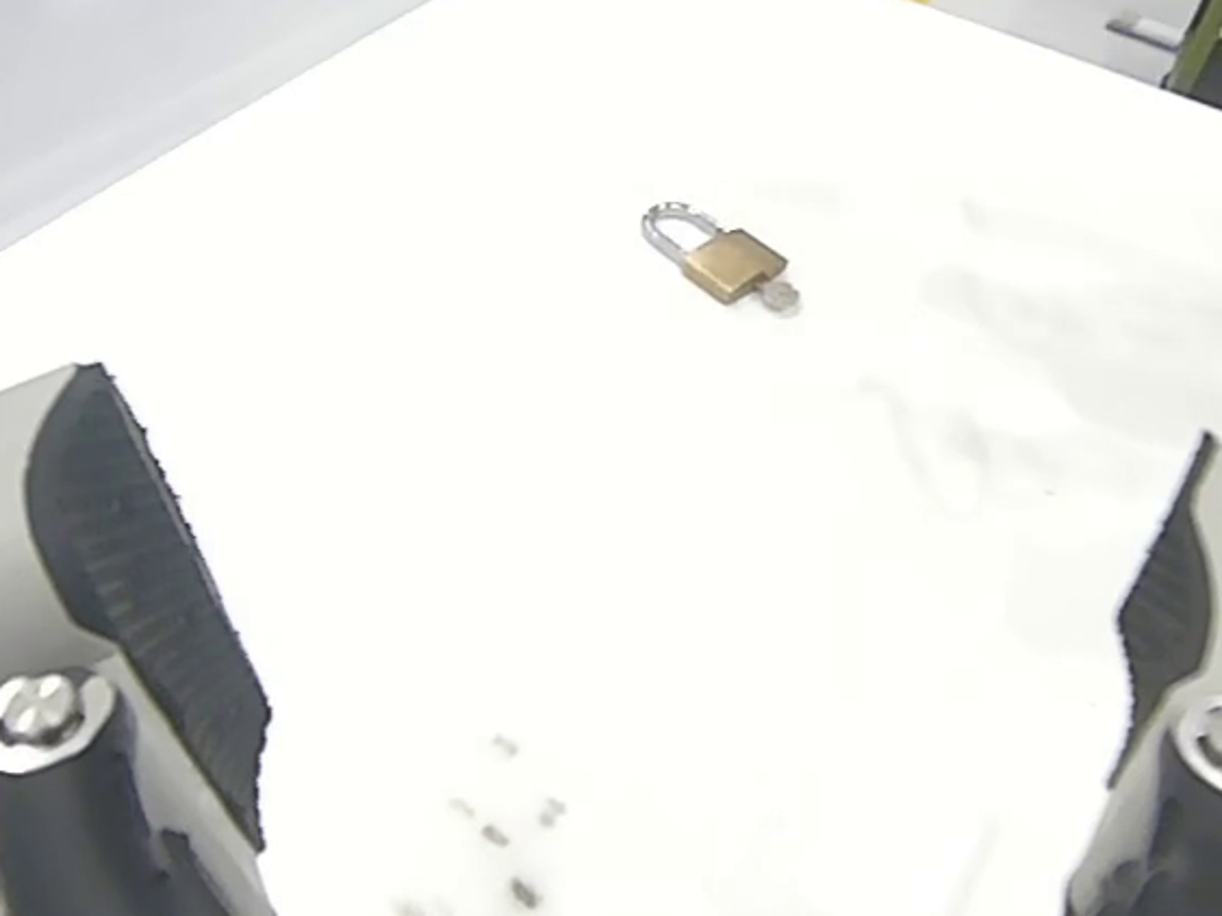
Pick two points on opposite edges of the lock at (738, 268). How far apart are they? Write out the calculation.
True span: about 8.8 cm
Opposite edges: (643, 222), (797, 298)
Span in the image = sqrt((797 - 643)^2 + (298 - 222)^2) = 172 px
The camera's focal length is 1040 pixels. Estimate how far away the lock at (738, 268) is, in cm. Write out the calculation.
Distance = focal length * true span / span in the image = 1040 * 8.8 / 172 = 53.2 cm
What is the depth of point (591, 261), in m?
0.51
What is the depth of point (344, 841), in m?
0.30
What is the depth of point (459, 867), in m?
0.30
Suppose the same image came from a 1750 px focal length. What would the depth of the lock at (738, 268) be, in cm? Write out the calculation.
Distance = focal length * true span / span in the image = 1750 * 8.8 / 172 = 89.5 cm
